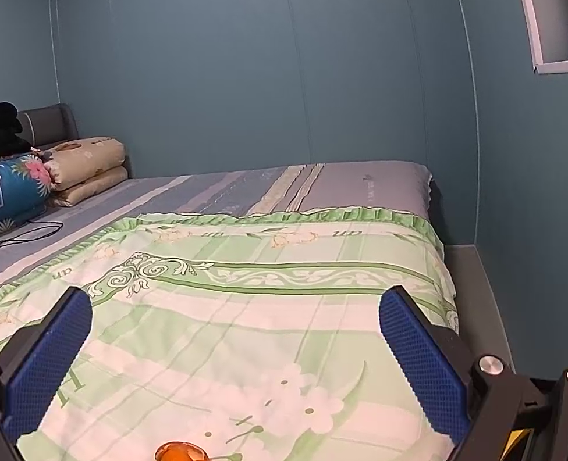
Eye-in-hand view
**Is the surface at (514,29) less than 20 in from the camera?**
Nope

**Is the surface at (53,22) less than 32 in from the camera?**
Nope

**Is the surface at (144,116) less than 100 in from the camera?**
Yep

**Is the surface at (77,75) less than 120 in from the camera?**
Yep

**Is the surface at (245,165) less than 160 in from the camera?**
Yep

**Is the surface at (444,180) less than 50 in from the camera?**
Nope

